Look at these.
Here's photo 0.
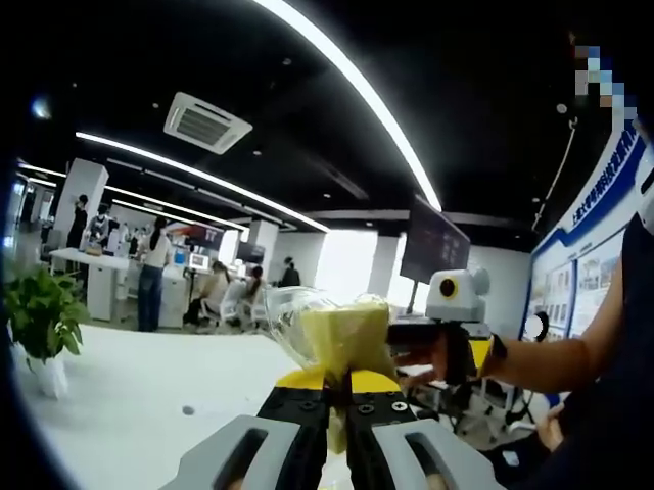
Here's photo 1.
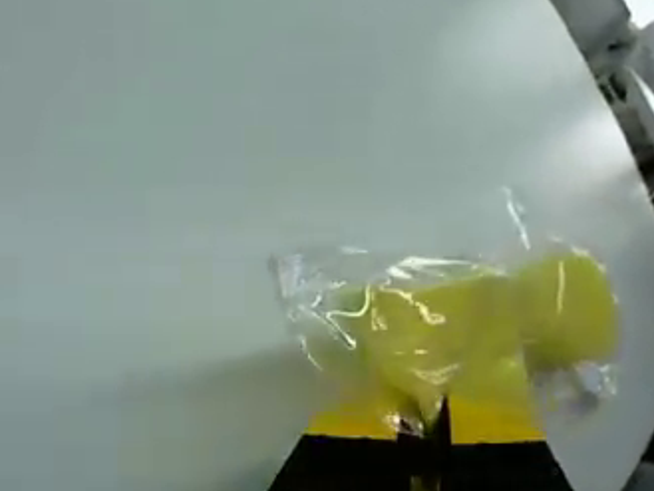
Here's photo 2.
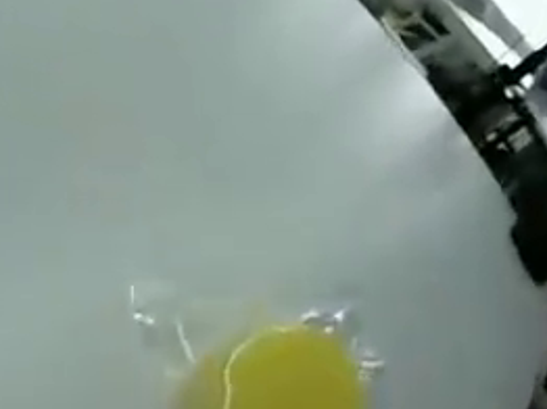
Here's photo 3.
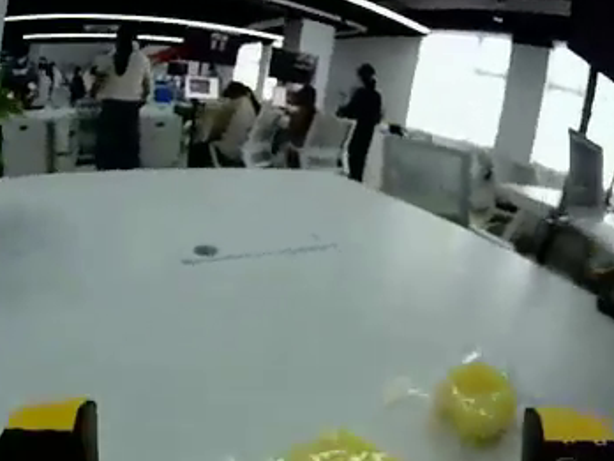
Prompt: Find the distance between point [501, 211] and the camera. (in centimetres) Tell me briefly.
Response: Roughly 226 cm.

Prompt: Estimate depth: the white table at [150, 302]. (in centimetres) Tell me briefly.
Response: Its depth is about 40 cm.

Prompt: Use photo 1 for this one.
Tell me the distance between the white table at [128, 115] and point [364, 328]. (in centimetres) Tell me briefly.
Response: They're about 12 cm apart.

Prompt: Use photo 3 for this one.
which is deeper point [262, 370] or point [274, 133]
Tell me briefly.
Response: I'd go with point [274, 133].

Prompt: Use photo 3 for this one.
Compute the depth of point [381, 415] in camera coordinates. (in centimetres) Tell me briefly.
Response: It's roughly 30 cm from the lens.

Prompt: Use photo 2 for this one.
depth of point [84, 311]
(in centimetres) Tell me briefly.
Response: The camera is 19 cm from point [84, 311].

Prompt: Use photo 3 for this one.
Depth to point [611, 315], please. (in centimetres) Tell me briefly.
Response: 54 cm.

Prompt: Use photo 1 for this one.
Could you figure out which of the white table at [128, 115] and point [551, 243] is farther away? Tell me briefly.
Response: Point [551, 243] is the more distant one.

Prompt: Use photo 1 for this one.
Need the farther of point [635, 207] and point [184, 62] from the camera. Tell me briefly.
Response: It would be point [635, 207].

